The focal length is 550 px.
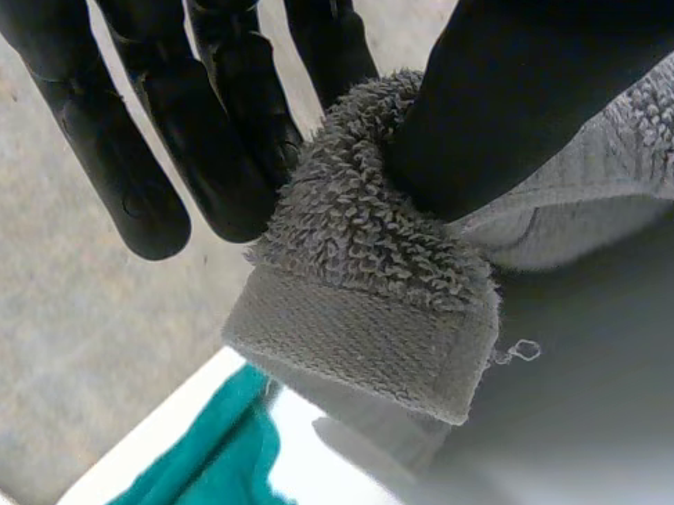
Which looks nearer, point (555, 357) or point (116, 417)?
point (555, 357)

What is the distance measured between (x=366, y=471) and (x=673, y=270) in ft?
0.720

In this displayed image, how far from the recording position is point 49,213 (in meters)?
0.592

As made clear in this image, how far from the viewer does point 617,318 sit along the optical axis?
0.325 meters

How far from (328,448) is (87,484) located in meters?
0.393

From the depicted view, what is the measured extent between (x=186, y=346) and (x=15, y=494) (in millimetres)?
263

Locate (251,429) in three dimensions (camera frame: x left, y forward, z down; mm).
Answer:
(67, 420, 138)

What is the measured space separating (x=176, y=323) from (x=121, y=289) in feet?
0.258

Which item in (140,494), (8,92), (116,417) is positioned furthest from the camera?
(116,417)

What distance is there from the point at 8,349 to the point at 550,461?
57.8cm

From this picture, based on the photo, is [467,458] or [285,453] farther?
[285,453]

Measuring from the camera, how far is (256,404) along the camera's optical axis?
1.508 ft

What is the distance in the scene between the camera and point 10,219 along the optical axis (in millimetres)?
578

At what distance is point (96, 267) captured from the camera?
0.618m

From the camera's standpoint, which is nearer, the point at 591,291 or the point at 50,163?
the point at 591,291

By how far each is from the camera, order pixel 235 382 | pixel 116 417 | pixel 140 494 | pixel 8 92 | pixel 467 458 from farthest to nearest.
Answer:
pixel 116 417, pixel 8 92, pixel 235 382, pixel 140 494, pixel 467 458

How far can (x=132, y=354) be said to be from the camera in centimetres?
64.8

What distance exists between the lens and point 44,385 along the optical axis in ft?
2.022

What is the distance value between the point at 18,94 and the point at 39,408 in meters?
0.362

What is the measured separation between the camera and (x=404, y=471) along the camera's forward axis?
33.0cm

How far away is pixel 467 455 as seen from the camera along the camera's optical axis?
31.3cm

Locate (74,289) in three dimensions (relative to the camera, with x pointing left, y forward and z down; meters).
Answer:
(0.307, 0.613, 0.044)

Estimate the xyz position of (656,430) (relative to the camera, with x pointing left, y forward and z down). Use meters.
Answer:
(-0.147, 0.261, 0.083)
